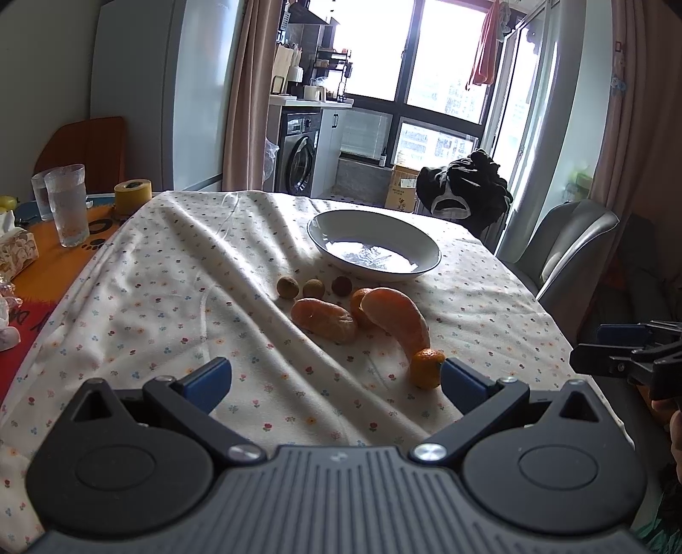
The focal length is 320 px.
[request] how far away is the point at (293, 145) from the point at (399, 148)
In cm, please.
[reply] 137
[request] What's the distance to the point at (451, 437) from the camera position? In cm, please.
[reply] 6
[request] Compute the norm of the vector from the point at (436, 197) to the point at (461, 448). In cm, please.
[reply] 143
[request] Which one is closer to the lens, the point at (436, 197) or the point at (293, 145), in this image?
[reply] point at (436, 197)
